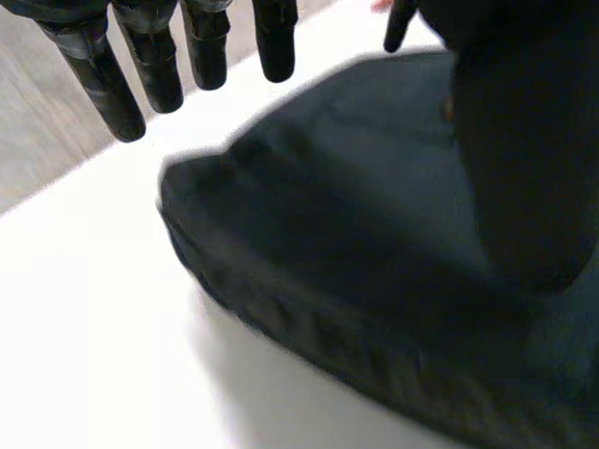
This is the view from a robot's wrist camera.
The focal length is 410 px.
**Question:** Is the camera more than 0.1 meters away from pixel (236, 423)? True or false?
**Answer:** true

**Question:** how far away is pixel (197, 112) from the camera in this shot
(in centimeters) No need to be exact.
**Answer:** around 56 centimeters

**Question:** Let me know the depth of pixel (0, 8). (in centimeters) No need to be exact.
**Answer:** around 51 centimeters

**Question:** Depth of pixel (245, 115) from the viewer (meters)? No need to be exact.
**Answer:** around 0.46 meters

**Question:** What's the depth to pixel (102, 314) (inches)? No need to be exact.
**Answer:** around 10 inches

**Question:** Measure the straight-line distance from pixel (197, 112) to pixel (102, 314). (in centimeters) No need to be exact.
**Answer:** around 37 centimeters

